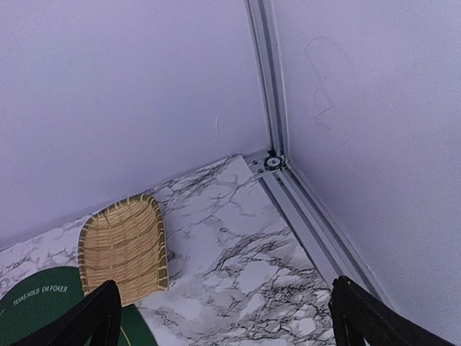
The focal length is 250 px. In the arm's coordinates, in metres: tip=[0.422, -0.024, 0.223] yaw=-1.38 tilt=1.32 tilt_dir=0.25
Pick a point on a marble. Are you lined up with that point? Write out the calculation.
Marble: pixel (247, 286)
Going straight down, the gripper lands: below the picture
Offset right in the picture ≈ -0.017 m
Offset up in the picture ≈ 0.093 m
Picture right, in the arm's axes = (cos(yaw), sin(yaw)) = (cos(-1.38), sin(-1.38)) = (0.190, -0.982)
Picture up, in the arm's axes = (-sin(yaw), cos(yaw)) = (0.982, 0.190)
Move = offset right × picture right + offset up × picture up = -0.017 × (0.190, -0.982) + 0.093 × (0.982, 0.190) = (0.088, 0.034) m
New position = tip + move = (0.422, -0.024) + (0.088, 0.034) = (0.510, 0.010) m
Length of the move = √(0.088² + 0.034²) = 0.094 m
Lined up (within 0.02 m)? 0.094 ≥ 0.02, so no
